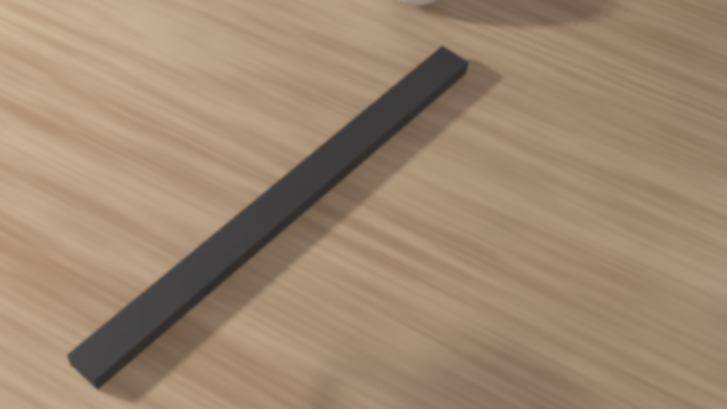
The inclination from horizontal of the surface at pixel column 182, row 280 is 0°.
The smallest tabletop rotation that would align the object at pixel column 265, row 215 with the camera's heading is 36°.
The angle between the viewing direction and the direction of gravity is 37°.
